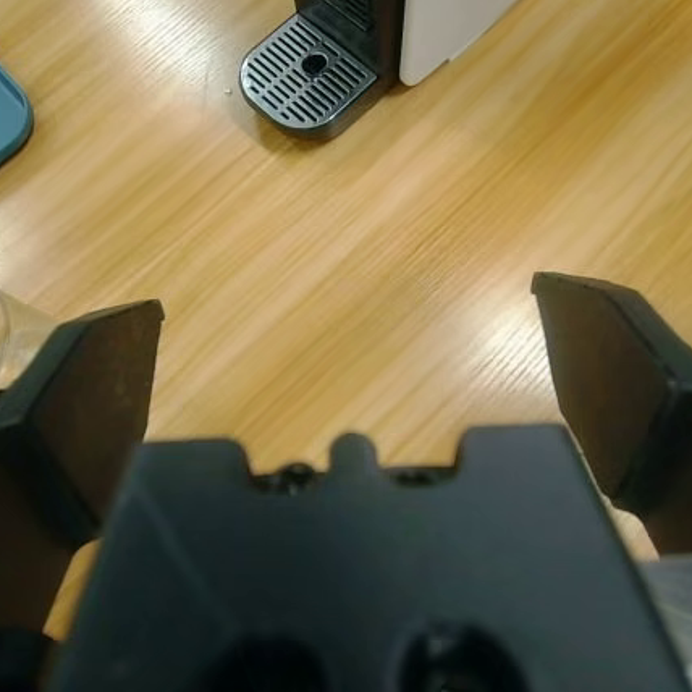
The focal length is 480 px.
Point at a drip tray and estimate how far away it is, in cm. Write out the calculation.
Pixel: (303, 81)
Edge pixels: (257, 45), (351, 119)
Apparent span = sqrt((351 - 257)**2 + (119 - 45)**2) = 120 px
True span ~ 8.6 cm
Depth = focal length * true span / apparent span = 480 * 8.6 / 120 = 34.4 cm
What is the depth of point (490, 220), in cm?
33.1
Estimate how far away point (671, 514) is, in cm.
8.0
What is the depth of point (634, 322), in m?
0.09
